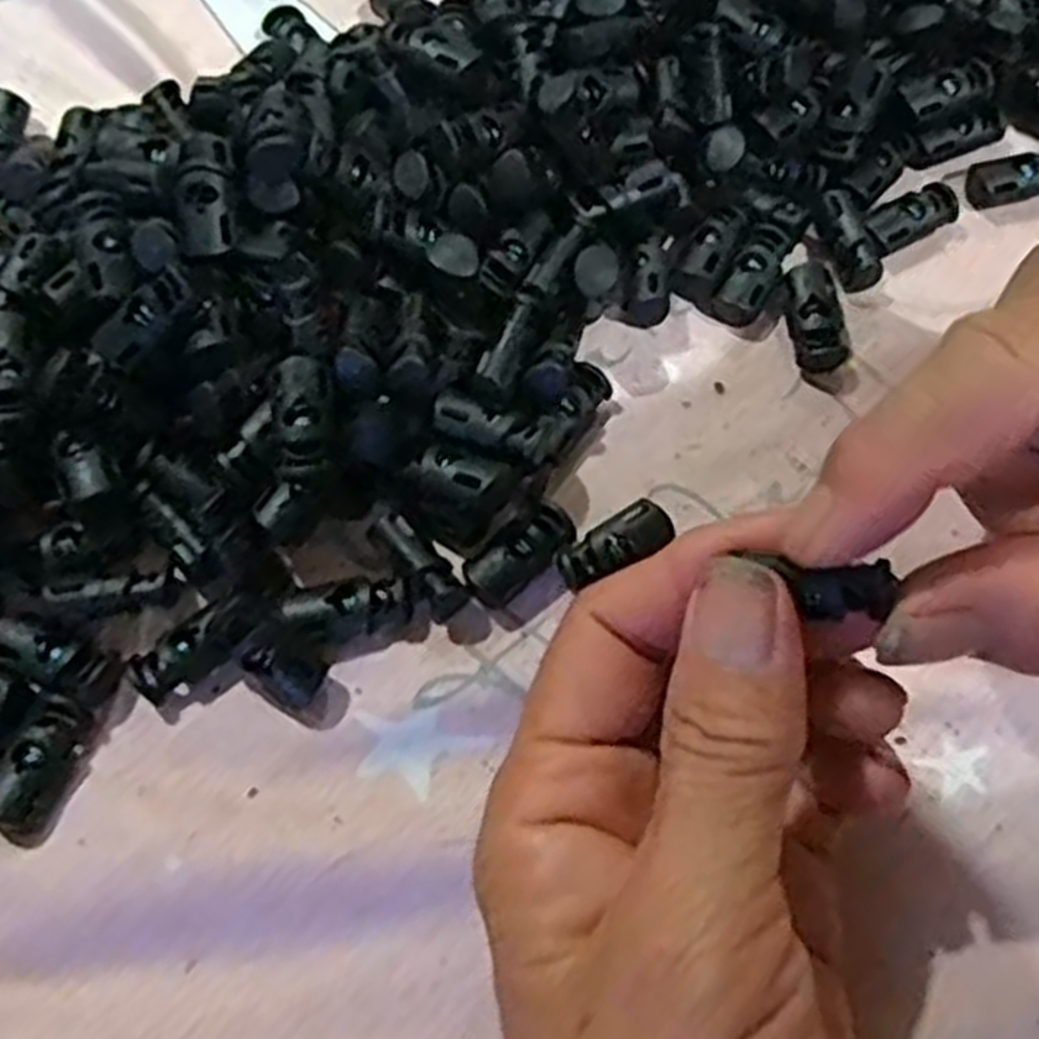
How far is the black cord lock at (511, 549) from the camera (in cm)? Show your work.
Endpoints: (472, 599), (566, 513)
Real span ≈ 3.0 cm
Apparent span = √((566 − 472)² + (599 − 513)²) = 127 px
Focal length ≈ 1060 px
Depth = focal length × real span / apparent span = 1060 × 3.0 / 127 = 25.0 cm
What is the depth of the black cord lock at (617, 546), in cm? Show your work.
Endpoints: (562, 577), (668, 514)
Real span ≈ 2.9 cm
Apparent span = √((668 − 562)² + (577 − 514)²) = 123 px
Depth = focal length × real span / apparent span = 1060 × 2.9 / 123 = 25.0 cm
